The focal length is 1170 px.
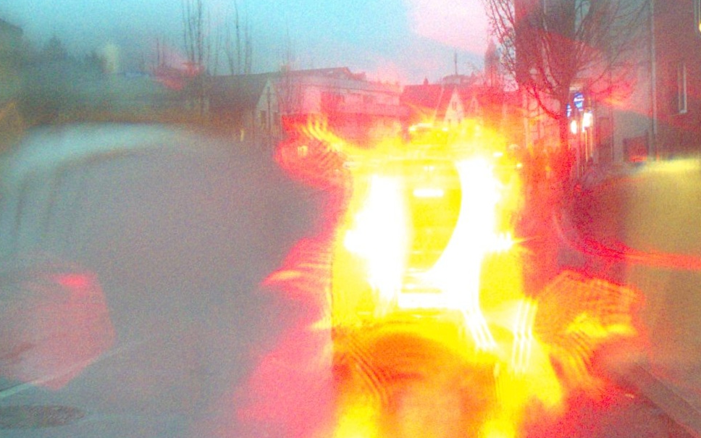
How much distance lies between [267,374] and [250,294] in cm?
511

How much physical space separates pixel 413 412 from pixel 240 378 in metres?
1.56

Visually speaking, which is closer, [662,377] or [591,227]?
[662,377]

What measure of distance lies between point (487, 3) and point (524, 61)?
149cm

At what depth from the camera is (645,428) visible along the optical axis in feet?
23.2

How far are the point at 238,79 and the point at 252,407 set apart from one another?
34758 mm

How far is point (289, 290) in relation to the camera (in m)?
14.4

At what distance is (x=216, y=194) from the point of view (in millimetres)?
32839

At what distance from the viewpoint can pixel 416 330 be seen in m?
9.55

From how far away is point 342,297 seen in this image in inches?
384

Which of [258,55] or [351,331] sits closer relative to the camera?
[351,331]

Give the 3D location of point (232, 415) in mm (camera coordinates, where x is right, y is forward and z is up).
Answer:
(-731, 7404, -1166)

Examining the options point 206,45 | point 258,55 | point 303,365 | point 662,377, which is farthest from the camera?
point 258,55

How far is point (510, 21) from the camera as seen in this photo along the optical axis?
1908 cm

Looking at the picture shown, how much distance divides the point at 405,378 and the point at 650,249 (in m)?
4.68

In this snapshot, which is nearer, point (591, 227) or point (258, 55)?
point (591, 227)

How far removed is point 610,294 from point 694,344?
3.67 meters

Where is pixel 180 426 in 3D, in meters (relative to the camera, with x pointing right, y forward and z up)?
(-1.04, 7.30, -1.21)

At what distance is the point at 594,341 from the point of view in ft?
34.1

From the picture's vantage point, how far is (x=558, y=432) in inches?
274

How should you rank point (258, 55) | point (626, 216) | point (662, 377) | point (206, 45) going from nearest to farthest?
point (662, 377), point (626, 216), point (206, 45), point (258, 55)

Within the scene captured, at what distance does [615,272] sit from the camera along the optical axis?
13.2 m

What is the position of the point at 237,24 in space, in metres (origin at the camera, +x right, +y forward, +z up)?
(-4.01, 41.81, 6.59)
